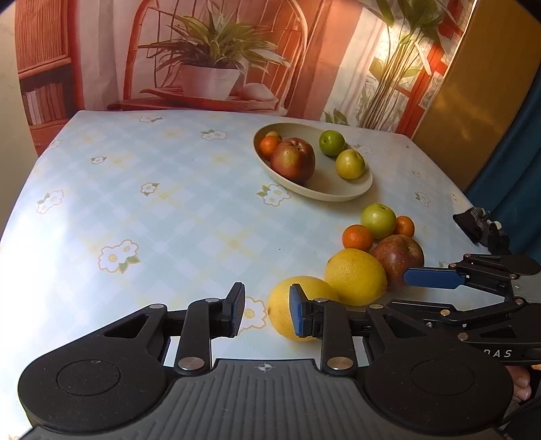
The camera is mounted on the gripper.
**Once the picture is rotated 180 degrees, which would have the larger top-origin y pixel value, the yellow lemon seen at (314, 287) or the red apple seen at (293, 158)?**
the red apple

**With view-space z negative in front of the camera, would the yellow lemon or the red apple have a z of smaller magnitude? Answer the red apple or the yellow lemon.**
the yellow lemon

